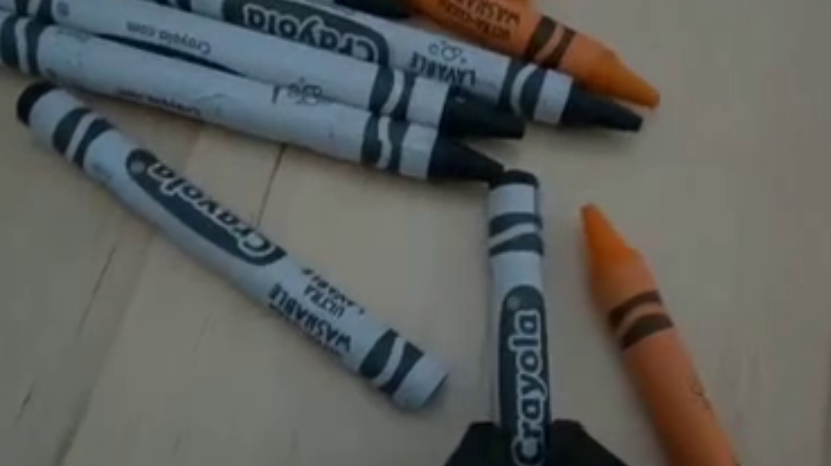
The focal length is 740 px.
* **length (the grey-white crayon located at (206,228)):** 0.081 m
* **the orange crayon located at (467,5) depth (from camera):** 0.124 m
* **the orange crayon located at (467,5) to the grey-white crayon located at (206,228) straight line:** 0.058 m
